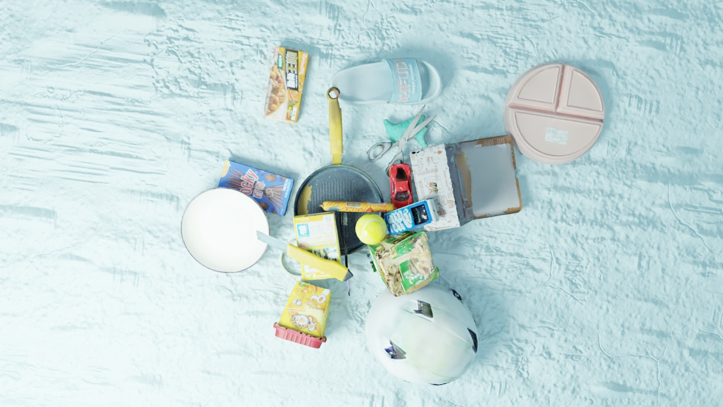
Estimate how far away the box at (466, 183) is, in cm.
112.0
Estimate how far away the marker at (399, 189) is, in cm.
115.3
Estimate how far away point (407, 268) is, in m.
1.047
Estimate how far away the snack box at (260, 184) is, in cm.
113.7
